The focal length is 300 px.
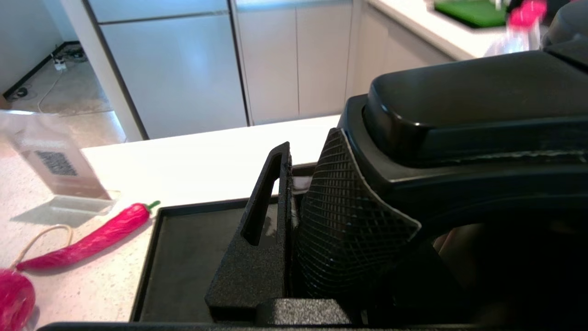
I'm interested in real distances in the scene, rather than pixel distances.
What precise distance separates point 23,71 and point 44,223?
354.4 centimetres

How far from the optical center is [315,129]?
1.991 ft

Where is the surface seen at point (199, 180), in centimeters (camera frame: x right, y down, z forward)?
(-15.6, 1.6, 49.2)

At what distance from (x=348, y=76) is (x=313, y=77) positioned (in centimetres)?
22.6

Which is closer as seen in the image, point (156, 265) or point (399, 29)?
point (156, 265)

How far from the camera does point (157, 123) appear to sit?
180.5 cm

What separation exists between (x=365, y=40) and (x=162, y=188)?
56.81 inches

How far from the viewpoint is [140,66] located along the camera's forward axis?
1.538 metres

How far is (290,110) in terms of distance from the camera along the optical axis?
1.985m

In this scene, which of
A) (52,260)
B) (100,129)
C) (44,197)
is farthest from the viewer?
(100,129)

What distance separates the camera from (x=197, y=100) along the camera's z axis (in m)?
1.745

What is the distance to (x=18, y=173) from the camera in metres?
0.523

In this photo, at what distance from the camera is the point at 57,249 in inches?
15.72

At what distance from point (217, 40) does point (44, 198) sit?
127.1cm

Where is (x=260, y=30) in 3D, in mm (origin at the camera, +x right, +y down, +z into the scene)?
(-182, -759, 1595)

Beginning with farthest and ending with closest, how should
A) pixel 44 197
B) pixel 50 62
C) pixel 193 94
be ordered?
1. pixel 50 62
2. pixel 193 94
3. pixel 44 197

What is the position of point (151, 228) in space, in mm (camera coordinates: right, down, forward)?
(-202, 82, 420)

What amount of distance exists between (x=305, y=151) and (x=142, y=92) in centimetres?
145.4

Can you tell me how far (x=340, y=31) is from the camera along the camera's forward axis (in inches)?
64.94

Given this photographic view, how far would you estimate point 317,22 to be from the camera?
1.604 metres

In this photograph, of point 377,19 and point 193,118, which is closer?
point 377,19

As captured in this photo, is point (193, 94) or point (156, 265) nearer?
point (156, 265)

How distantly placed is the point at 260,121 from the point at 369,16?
0.919 meters
